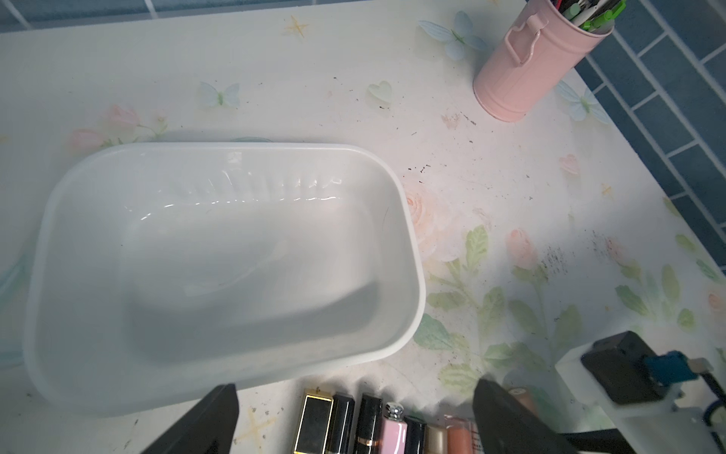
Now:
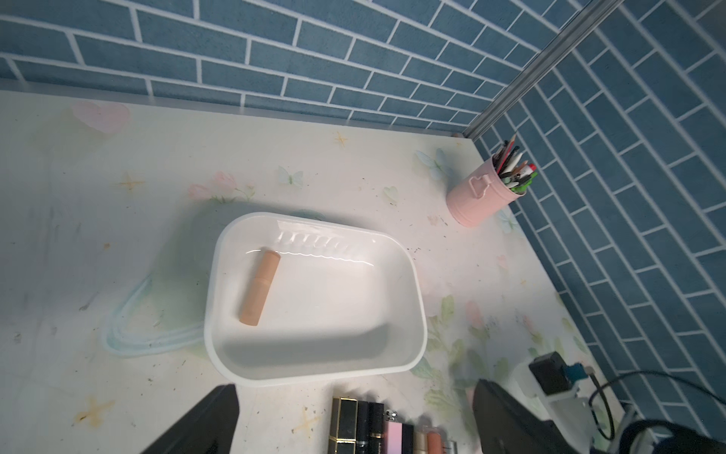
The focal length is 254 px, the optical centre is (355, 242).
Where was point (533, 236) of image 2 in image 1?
[626, 118]
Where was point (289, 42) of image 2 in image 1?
out of view
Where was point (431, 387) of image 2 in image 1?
[449, 361]
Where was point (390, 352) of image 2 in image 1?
[381, 320]
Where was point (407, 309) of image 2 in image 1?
[399, 256]
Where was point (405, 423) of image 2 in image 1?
[413, 419]
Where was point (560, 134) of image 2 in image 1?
out of view
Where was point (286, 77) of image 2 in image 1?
out of view
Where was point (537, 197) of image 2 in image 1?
[633, 50]
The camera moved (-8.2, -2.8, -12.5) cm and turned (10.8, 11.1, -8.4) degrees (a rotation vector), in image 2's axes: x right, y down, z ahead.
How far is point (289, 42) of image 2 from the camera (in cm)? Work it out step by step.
In image 1: out of view, so can't triangulate
Depth ≈ 37.4 cm
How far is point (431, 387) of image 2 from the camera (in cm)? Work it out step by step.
In image 1: (449, 361)
Lens distortion: small, but non-square pixels can throw off triangulation
Depth ≈ 36.2 cm
